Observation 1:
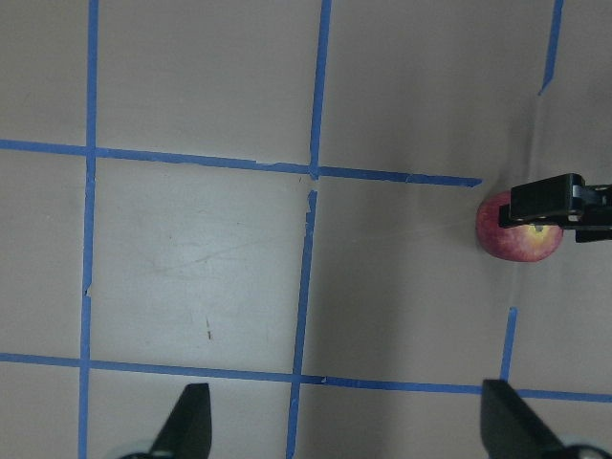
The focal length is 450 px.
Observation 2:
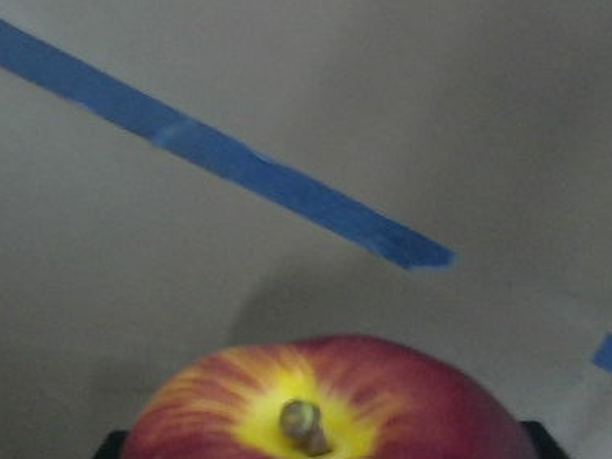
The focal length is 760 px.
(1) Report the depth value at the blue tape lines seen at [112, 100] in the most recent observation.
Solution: around 16.2 cm
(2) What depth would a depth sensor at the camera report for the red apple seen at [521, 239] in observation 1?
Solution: around 43.2 cm
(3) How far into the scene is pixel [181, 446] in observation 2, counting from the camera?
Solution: around 13.2 cm
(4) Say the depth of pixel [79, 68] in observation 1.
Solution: around 45.3 cm
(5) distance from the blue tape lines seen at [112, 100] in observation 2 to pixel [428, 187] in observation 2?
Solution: around 7.6 cm
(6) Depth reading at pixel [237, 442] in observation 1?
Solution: around 52.1 cm
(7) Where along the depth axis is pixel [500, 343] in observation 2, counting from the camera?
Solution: around 19.7 cm
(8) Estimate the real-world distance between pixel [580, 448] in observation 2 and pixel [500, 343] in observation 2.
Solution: around 4.0 cm
